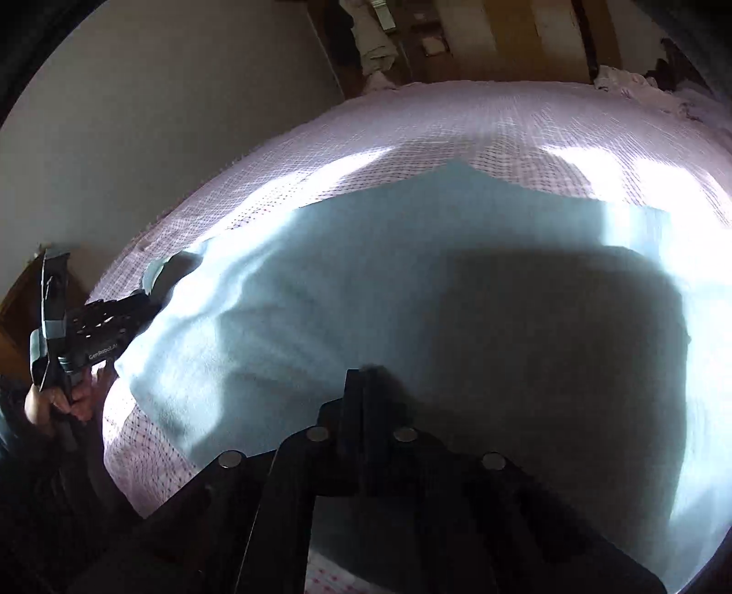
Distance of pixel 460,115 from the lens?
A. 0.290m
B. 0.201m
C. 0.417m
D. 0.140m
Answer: C
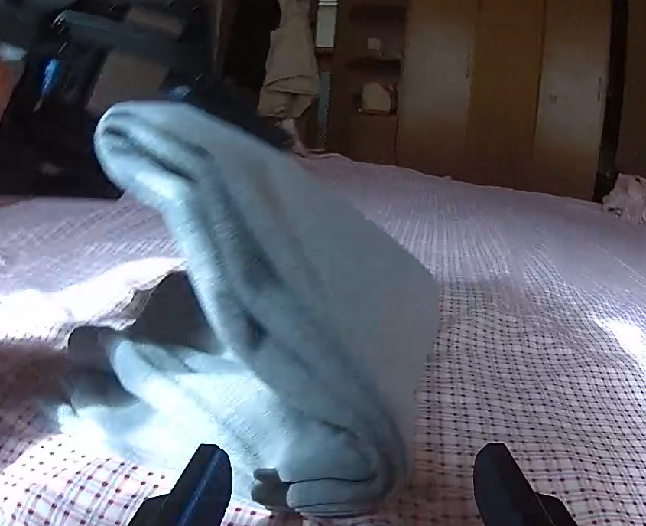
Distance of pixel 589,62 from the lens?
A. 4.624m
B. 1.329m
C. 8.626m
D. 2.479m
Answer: D
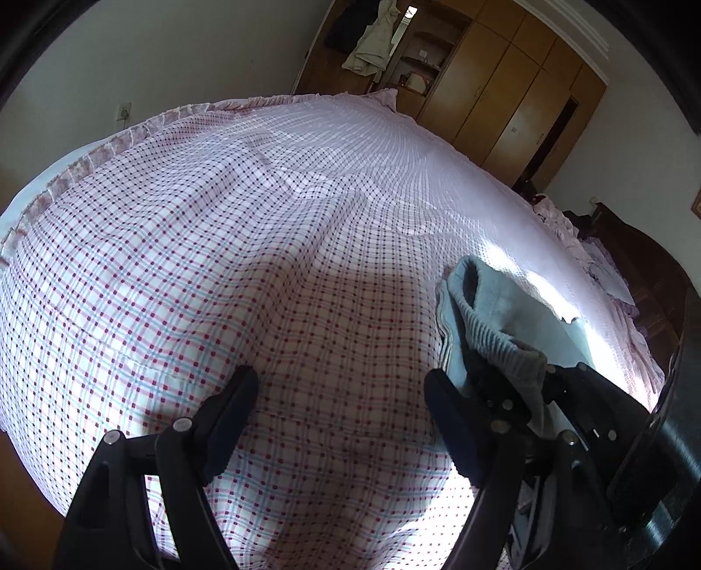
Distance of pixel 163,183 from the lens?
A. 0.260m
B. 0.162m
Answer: B
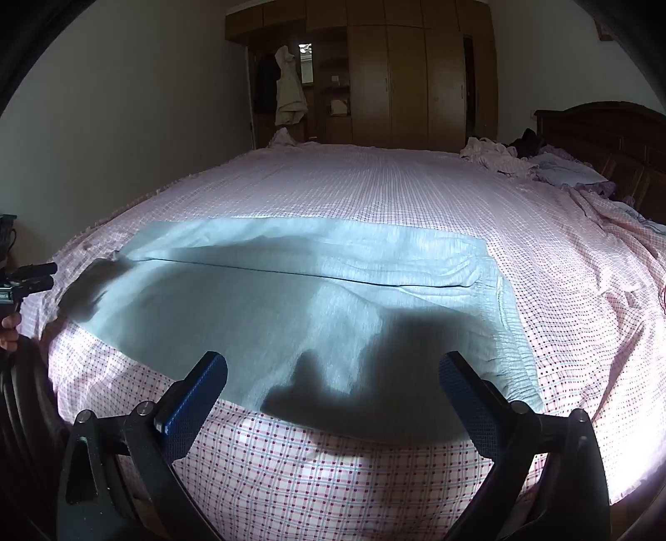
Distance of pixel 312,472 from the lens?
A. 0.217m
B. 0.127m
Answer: B
